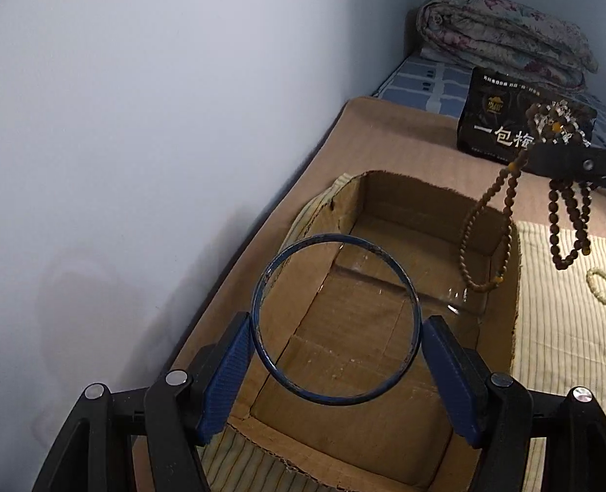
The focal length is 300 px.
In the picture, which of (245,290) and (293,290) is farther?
(245,290)

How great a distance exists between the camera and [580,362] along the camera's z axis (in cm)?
18.4

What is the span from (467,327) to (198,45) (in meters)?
0.33

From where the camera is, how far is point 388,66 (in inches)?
29.78

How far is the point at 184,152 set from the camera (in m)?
0.23

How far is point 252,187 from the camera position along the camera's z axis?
0.34 metres

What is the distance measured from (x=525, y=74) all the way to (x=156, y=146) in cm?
120.2

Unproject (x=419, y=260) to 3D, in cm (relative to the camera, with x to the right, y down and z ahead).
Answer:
(11.4, 1.5, 28.1)

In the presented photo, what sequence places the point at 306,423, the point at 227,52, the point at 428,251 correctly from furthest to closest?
the point at 428,251, the point at 227,52, the point at 306,423

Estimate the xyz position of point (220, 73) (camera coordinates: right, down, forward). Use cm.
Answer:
(-7.9, -15.5, 23.5)

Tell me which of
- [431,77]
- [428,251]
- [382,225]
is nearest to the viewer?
[428,251]

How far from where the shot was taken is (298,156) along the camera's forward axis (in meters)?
0.42

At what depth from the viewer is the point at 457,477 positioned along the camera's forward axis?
0.13 metres

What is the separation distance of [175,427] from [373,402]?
0.619ft

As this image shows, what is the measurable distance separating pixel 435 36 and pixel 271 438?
1.18 metres

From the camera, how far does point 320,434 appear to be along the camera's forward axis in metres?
0.19

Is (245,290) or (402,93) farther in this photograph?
(402,93)

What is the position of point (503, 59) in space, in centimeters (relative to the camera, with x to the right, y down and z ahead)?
(70.1, -68.1, 75.1)

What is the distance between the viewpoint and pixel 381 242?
0.30m

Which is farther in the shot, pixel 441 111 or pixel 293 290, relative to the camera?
pixel 441 111

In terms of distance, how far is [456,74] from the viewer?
0.78 metres

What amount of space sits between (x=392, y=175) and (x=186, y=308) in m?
0.24

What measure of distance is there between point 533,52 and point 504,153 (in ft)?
2.57
